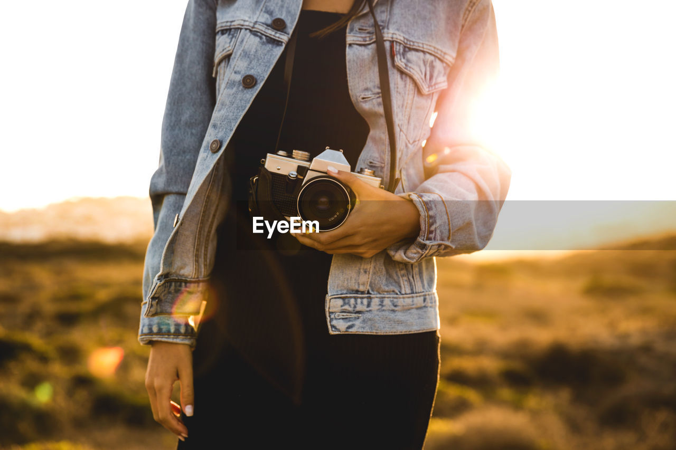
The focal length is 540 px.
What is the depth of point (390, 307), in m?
0.607
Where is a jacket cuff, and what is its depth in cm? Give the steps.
Position in the image: (429, 229)
Opposite edges: (412, 262), (439, 194)
Apparent span = √((439 - 412)² + (262 - 194)²) = 73 px
True span ≈ 8.0 cm
Depth = focal length × true span / apparent span = 540 × 8.0 / 73 = 59.2 cm
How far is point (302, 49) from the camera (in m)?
0.644
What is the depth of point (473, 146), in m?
0.656
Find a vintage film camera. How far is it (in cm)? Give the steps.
Position in the image: (306, 187)
Opposite edges: (251, 185), (380, 185)
Apparent span = 380 - 251 = 129 px
True span ≈ 14.1 cm
Depth = focal length × true span / apparent span = 540 × 14.1 / 129 = 59.0 cm
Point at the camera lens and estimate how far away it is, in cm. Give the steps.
Position in the image: (325, 202)
Opposite edges: (298, 197), (351, 206)
Apparent span = √((351 - 298)² + (206 - 197)²) = 54 px
True span ≈ 5.7 cm
Depth = focal length × true span / apparent span = 540 × 5.7 / 54 = 57.0 cm
